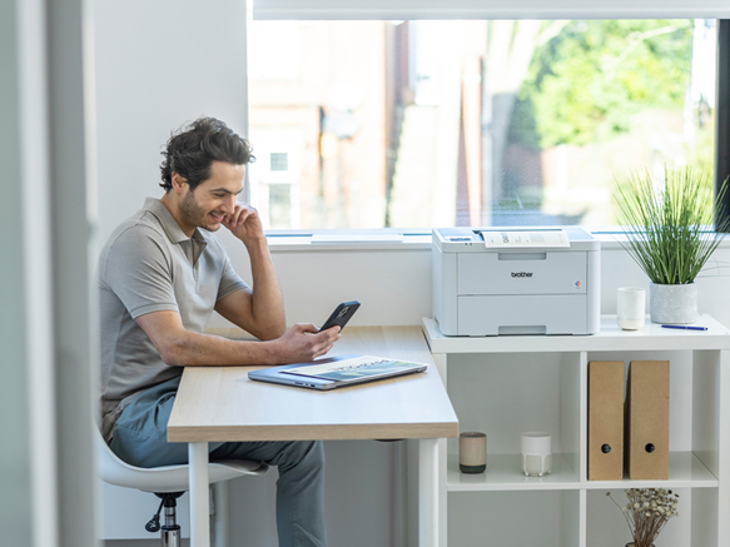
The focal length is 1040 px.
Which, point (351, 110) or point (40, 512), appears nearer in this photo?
point (40, 512)

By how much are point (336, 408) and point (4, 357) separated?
136 centimetres

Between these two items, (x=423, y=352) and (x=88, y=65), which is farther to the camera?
(x=423, y=352)

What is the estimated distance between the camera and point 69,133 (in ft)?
2.75

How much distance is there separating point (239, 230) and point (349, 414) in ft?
3.04

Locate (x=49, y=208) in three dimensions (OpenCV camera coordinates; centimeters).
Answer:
(-26, -5, 84)

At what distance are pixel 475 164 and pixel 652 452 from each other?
0.99 m

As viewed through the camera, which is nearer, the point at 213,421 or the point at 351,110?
the point at 213,421

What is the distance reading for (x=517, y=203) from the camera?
3311 millimetres

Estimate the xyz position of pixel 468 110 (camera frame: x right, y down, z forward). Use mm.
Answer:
(313, -497, 3241)

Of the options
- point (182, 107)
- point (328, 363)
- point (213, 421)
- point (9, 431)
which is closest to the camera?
point (9, 431)

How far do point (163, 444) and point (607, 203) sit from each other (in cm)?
165

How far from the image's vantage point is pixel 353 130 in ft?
10.6

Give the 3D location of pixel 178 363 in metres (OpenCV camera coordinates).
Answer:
(-0.46, 0.22, 2.55)

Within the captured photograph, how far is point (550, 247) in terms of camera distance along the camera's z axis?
2.78m

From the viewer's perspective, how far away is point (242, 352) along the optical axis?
2566mm

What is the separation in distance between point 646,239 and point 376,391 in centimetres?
122

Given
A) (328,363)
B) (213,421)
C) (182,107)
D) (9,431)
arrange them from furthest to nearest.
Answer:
(182,107)
(328,363)
(213,421)
(9,431)

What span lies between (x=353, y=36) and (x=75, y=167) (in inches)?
94.9

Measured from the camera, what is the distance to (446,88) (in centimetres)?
323

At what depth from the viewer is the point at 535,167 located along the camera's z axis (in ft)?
10.8

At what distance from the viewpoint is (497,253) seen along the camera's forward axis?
110 inches

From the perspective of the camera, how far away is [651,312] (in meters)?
3.06
